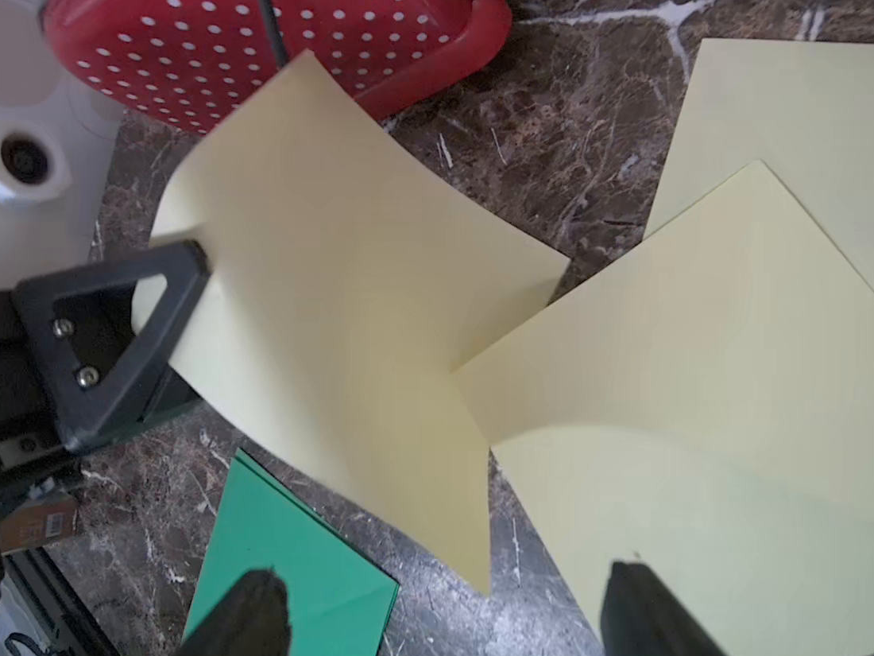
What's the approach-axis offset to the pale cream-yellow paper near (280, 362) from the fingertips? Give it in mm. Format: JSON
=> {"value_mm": 100}
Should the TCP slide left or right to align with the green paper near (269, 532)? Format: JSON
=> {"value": "left"}
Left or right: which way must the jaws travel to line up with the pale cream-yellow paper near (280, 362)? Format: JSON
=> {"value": "left"}
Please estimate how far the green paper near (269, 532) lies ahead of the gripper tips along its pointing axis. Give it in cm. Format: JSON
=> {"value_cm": 24.0}
